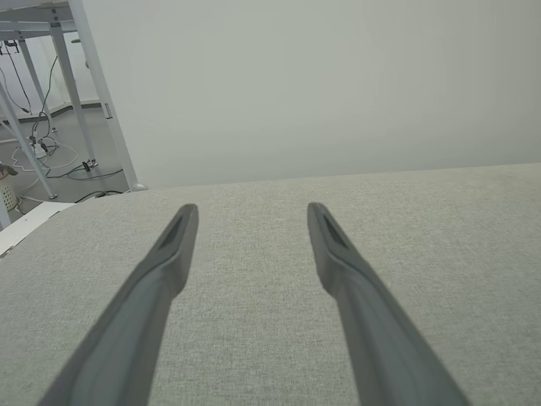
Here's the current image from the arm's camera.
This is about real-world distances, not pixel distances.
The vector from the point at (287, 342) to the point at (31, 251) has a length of 35.2 centimeters.
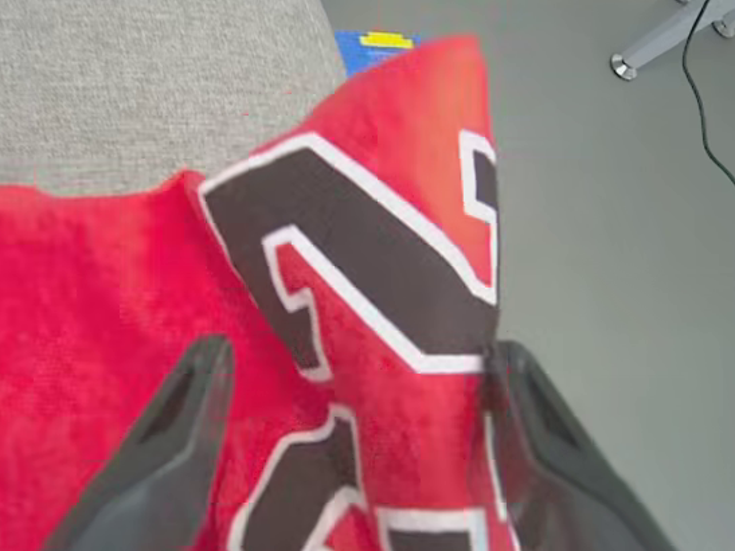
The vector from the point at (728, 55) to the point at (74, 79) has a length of 118.3 centimeters.
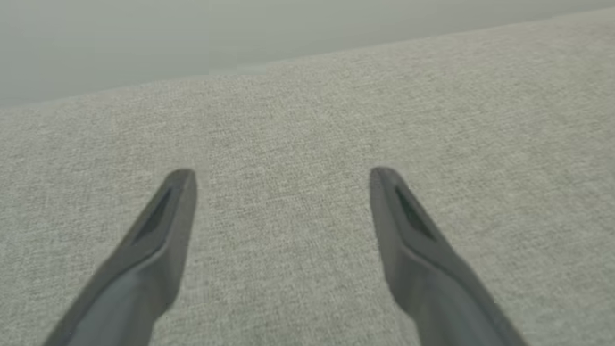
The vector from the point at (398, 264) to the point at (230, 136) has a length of 15.5 centimeters.
